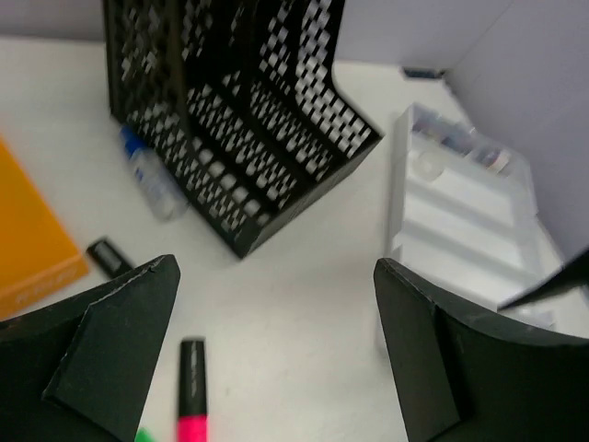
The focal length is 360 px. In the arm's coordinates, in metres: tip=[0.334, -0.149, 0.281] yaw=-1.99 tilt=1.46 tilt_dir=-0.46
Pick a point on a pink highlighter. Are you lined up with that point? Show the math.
Pink highlighter: pixel (190, 396)
Where the gripper would land if lowered vertically: (189, 371)
Gap right in the picture: about 0.004 m
Gap up in the picture: about -0.022 m
Picture right, in the arm's axes = (cos(yaw), sin(yaw)) = (cos(-1.99), sin(-1.99)) = (-0.407, -0.913)
Picture up, in the arm's axes = (-sin(yaw), cos(yaw)) = (0.913, -0.407)
Move = gap right * picture right + gap up * picture up = 0.004 * (-0.407, -0.913) + (-0.022) * (0.913, -0.407) = (-0.022, 0.005) m
Target = tip + move = (0.334, -0.149) + (-0.022, 0.005) = (0.312, -0.144) m
Length of the move = sqrt((-0.022)^2 + 0.005^2) = 0.023 m
Lined up (within 0.02 m)? 0.023 >= 0.02, so no
